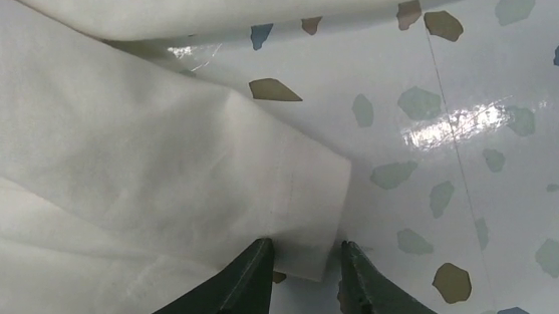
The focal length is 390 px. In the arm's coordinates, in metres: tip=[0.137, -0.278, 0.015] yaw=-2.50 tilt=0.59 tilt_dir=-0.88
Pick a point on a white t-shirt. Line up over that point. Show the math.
White t-shirt: at (151, 162)
Where the gripper would land: (306, 246)
Error right in the image: about -0.049 m
Error up in the image: about 0.037 m
Image right, in the arm's axes = (cos(yaw), sin(yaw)) = (cos(-2.50), sin(-2.50)) = (-0.801, -0.598)
Image up, in the arm's axes = (-sin(yaw), cos(yaw)) = (0.598, -0.801)
Move = error right * image right + error up * image up = -0.049 * (-0.801, -0.598) + 0.037 * (0.598, -0.801) = (0.061, 0.000) m
Goal = tip + move = (0.137, -0.278) + (0.061, 0.000) = (0.198, -0.278) m
Length of the move = sqrt(0.061^2 + 0.000^2) = 0.061 m
Already lined up (within 0.02 m)? 0.061 >= 0.02, so no
